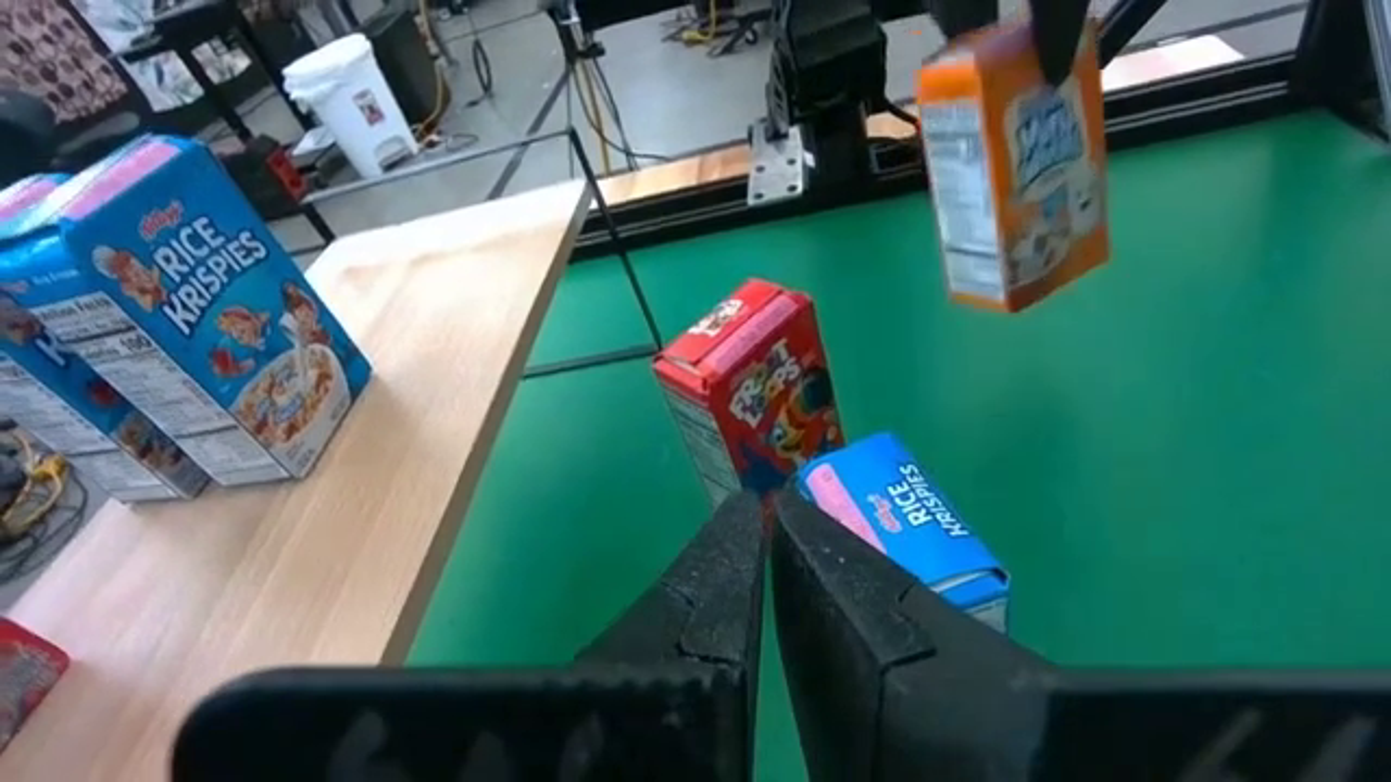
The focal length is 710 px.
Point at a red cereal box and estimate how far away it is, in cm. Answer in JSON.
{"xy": [742, 370], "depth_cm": 31.7}
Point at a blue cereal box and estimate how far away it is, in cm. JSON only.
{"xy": [866, 485], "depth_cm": 24.1}
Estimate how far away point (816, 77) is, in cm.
53.5
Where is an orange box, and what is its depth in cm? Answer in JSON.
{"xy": [1011, 131], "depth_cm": 31.3}
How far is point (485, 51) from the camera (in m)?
4.565
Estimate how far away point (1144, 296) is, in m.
0.442
